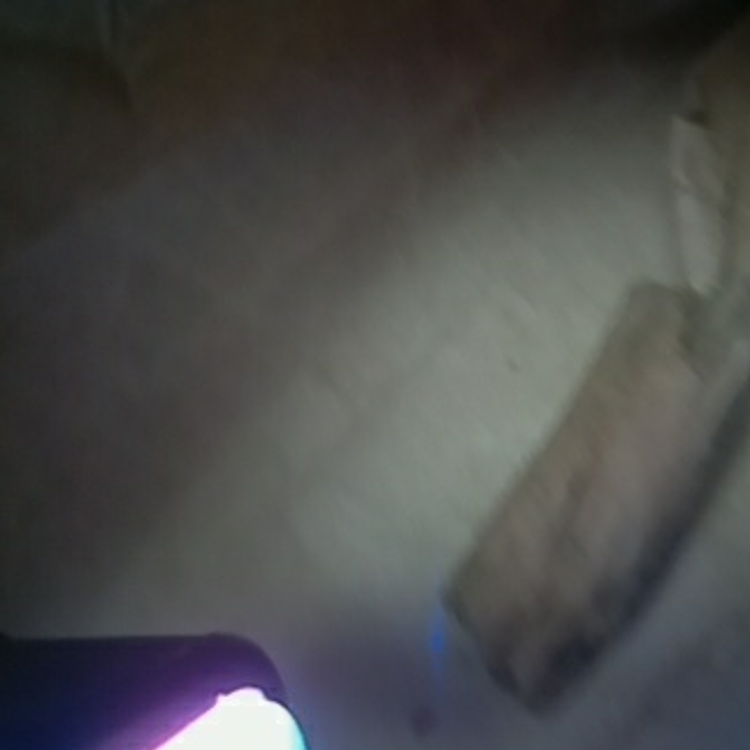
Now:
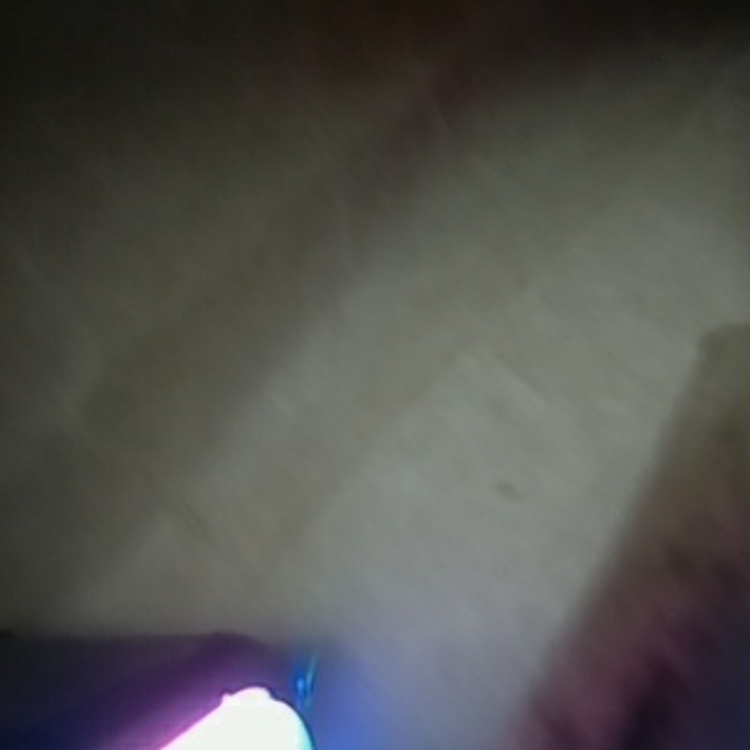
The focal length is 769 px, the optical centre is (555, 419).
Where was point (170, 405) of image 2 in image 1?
[310, 303]
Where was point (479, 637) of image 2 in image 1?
[492, 446]
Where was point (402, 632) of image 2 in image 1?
[448, 442]
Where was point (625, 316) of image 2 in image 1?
[588, 261]
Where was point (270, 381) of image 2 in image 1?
[370, 291]
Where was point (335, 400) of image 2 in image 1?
[410, 304]
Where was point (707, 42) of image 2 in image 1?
[656, 75]
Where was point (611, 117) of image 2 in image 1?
[589, 126]
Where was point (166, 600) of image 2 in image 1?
[309, 418]
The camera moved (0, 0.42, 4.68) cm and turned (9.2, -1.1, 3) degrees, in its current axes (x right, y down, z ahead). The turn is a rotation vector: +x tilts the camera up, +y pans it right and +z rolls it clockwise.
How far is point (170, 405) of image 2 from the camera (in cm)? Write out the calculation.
In image 1: (310, 303)
Lens distortion: small
With the camera's turn undone = (310, 303) rotated by (-9.2, 1.1, -3) degrees = (326, 440)
Shift in x = 326 − 170 = 156 px
Pixels from centre = 326 − 555 = -229 px
Depth = (focal length × move right − pixels from centre × move ahead) ÷ shift = (769 × 0 − (-229) × 4.68) ÷ 156 = (0 − (-1071.72)) ÷ 156 = 1071.72 ÷ 156 = 6.9 cm
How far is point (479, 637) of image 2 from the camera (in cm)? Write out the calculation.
In image 1: (492, 446)
Lens distortion: small
With the camera's turn undone = (492, 446) rotated by (-9.2, 1.1, -3) degrees = (511, 574)
Shift in y = 574 − 637 = -63 px
Pixels from centre = 574 − 419 = 155 px
Depth = (focal length × move down − pixels from centre × move ahead) ÷ shift = (769 × 0.42 − 155 × 4.68) ÷ (-63) = (322.98 − 725.4) ÷ (-63) = -402.42 ÷ (-63) = 6.4 cm
